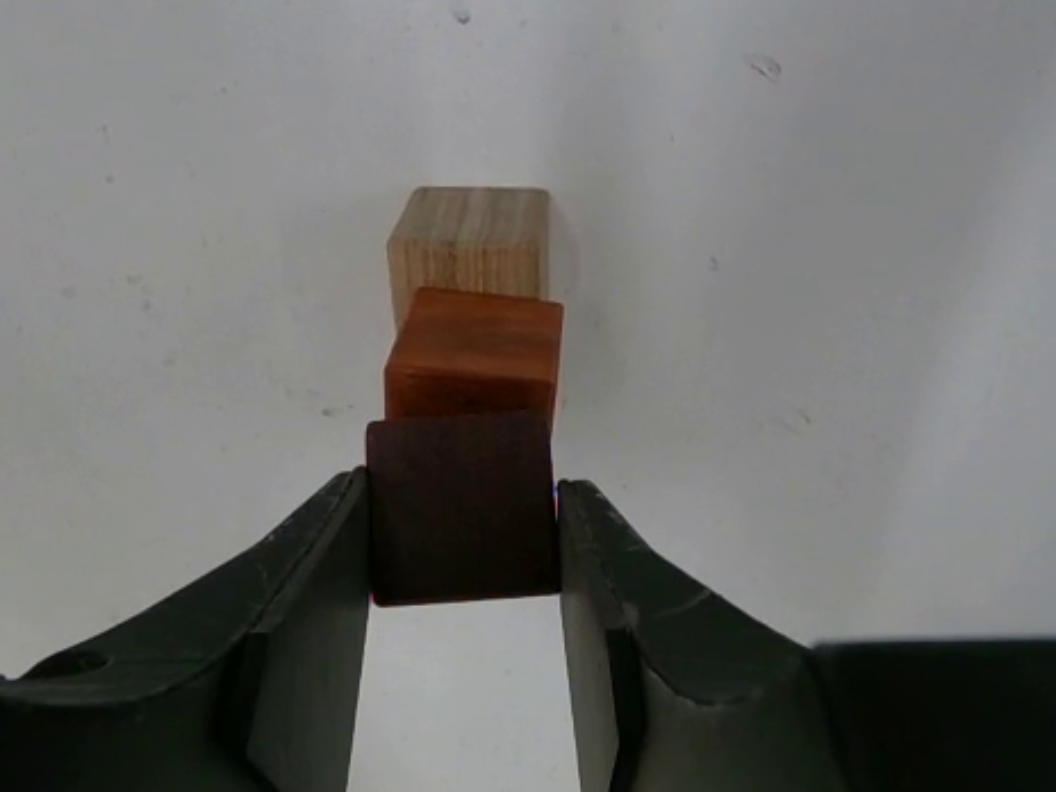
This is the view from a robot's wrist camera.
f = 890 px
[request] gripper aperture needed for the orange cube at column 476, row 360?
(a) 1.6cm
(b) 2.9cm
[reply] (b)
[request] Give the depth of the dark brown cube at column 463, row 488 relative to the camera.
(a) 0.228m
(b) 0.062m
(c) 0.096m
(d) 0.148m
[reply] (d)
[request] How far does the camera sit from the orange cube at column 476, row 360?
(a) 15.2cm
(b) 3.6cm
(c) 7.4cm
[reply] (a)
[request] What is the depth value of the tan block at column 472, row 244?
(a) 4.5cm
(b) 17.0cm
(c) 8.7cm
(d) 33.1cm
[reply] (b)
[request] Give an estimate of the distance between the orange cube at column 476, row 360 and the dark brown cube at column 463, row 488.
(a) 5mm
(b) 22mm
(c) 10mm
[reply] (b)
